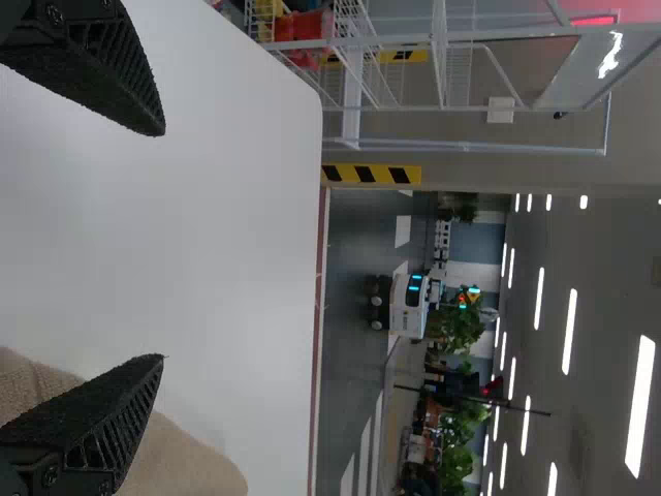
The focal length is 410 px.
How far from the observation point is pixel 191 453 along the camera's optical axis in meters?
0.31

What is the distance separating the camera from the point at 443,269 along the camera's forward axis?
33.943 ft

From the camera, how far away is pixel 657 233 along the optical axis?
11.661 ft

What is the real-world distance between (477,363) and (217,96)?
10223 millimetres

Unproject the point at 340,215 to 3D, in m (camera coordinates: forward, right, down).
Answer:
(3.621, 0.093, -0.255)

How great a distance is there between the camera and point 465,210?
9988mm

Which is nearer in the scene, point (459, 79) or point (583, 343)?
point (459, 79)

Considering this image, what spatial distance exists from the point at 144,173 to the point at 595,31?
106.1cm

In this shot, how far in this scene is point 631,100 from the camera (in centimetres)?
179.1

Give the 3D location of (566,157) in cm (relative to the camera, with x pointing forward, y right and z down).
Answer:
(189.5, 111.5, -40.8)

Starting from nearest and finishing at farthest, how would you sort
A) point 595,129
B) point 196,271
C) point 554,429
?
point 196,271 → point 595,129 → point 554,429

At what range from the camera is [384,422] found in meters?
6.79

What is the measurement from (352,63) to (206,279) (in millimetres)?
1770

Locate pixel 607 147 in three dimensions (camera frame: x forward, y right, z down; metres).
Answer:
(1.836, 1.271, -0.443)

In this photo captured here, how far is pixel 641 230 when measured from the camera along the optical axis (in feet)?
12.65

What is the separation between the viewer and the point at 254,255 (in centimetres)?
44.9

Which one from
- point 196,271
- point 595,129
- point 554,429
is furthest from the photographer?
point 554,429

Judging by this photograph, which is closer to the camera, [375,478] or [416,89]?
[416,89]

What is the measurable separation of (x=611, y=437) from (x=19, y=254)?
528.6 centimetres

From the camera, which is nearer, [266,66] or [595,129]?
[266,66]

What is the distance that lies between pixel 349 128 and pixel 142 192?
173.5cm

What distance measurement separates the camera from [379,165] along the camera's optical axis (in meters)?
2.19

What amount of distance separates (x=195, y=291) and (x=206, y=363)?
73 millimetres
